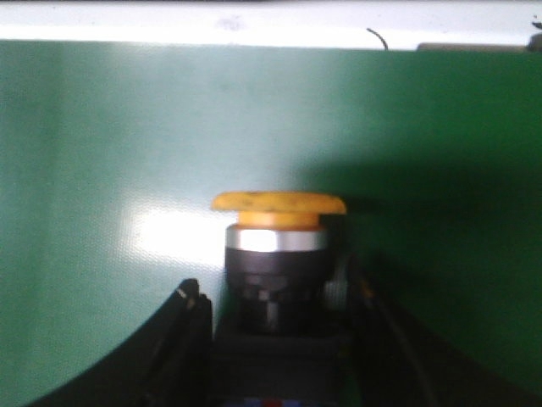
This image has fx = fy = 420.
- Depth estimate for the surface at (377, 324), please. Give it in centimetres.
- 8.6 centimetres.
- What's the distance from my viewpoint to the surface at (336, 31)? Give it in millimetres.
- 142 millimetres.
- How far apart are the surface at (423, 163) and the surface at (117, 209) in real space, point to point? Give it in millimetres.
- 102 millimetres.
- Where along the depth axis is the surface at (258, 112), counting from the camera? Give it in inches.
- 5.4 inches.
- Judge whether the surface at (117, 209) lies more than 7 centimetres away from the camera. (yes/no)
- Yes.
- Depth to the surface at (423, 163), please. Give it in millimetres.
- 130 millimetres.
